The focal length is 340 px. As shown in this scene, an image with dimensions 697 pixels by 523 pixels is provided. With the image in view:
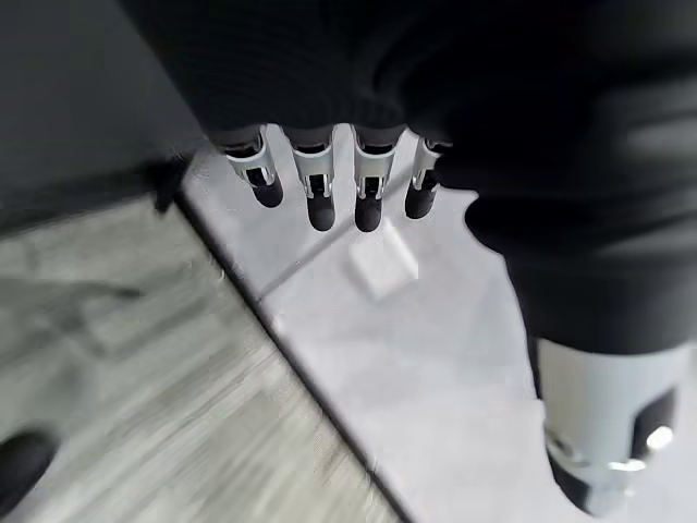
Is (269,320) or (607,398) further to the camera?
(269,320)

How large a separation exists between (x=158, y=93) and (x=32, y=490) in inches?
21.21

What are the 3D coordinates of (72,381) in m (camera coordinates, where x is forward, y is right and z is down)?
(0.518, -0.433, 0.154)

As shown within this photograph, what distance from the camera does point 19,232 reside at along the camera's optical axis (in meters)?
0.536

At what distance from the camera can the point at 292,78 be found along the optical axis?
6.7cm

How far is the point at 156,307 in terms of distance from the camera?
2.043 ft

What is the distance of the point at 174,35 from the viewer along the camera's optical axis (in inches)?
2.44

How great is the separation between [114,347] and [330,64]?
65.9cm

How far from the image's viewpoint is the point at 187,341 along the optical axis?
2.081 feet

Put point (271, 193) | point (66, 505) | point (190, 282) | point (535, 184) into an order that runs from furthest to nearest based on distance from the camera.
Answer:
point (190, 282), point (66, 505), point (271, 193), point (535, 184)

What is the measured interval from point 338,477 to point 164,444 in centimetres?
33.9

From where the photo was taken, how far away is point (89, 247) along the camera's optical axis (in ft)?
1.943

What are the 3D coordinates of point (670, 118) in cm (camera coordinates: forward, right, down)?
(4.6, 4.2, -2.2)

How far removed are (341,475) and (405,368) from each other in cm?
32.4

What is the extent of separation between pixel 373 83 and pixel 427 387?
1.729ft

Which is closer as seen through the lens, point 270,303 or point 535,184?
point 535,184

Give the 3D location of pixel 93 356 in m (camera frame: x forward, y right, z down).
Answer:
(0.544, -0.420, 0.122)

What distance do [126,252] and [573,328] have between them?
72.7cm

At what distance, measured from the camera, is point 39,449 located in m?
0.467

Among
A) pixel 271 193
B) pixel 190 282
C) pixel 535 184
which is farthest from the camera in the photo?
pixel 190 282

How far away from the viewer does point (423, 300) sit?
479mm

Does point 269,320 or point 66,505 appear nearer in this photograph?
point 66,505

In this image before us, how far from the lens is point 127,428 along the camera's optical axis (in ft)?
1.767
